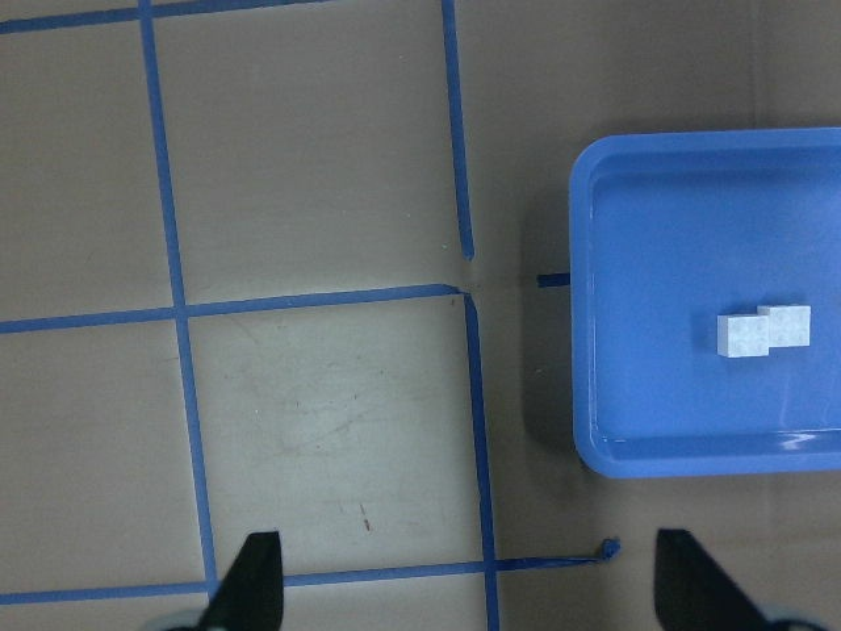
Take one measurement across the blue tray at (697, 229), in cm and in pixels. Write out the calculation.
Real size ≈ 26.5 cm
Edge pixels: (704, 133), (710, 474)
Apparent size = √((710 − 704)² + (474 − 133)²) = 341 px
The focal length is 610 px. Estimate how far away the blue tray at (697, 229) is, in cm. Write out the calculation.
Depth = focal length × real size / apparent size = 610 × 26.5 / 341 = 47.4 cm
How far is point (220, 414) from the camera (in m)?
0.513
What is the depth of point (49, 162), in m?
0.497
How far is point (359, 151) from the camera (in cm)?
49.3
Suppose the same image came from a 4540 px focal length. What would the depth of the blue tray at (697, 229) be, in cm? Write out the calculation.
Depth = focal length × real size / apparent size = 4540 × 26.5 / 341 = 352.8 cm
